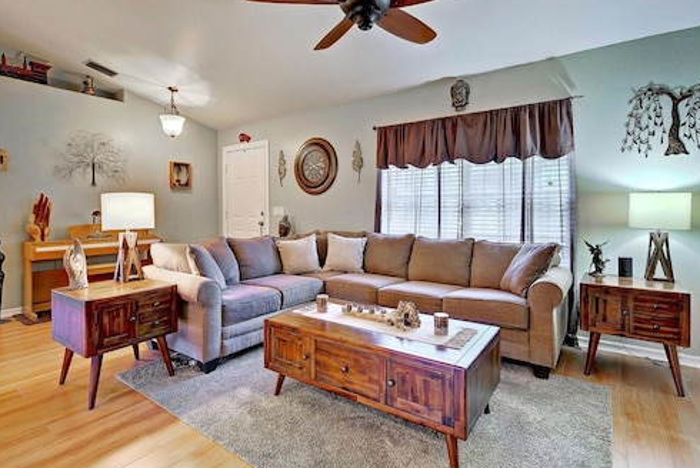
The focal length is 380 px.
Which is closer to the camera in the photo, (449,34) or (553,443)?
(553,443)

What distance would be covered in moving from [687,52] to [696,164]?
0.86 meters

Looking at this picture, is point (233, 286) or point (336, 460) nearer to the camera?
point (336, 460)

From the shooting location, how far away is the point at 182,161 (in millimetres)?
5848

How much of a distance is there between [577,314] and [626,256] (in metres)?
0.63

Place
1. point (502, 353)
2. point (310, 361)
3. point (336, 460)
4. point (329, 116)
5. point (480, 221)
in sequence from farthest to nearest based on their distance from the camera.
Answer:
1. point (329, 116)
2. point (480, 221)
3. point (502, 353)
4. point (310, 361)
5. point (336, 460)

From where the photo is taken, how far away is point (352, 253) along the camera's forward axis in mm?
4239

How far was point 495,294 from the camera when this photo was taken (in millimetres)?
3110

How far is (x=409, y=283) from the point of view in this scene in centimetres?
367

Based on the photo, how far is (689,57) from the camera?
306cm

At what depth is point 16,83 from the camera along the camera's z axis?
13.8 ft

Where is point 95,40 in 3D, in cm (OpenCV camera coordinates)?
(-274, -207, 393)

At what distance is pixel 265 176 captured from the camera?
5654 millimetres

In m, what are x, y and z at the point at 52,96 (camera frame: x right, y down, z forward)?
(-3.67, -1.69, 4.47)

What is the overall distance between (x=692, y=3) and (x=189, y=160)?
5876 millimetres

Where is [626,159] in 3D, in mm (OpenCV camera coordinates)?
(2295, -621, 3314)

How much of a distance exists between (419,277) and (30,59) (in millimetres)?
5347

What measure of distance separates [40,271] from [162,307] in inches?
109

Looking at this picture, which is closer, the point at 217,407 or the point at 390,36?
the point at 217,407

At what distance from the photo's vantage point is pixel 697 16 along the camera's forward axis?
2.87 meters

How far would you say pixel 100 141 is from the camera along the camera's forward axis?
4.92 metres

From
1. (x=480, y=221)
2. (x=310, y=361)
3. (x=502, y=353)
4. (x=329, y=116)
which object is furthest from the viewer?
(x=329, y=116)

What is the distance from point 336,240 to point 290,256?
0.57 metres
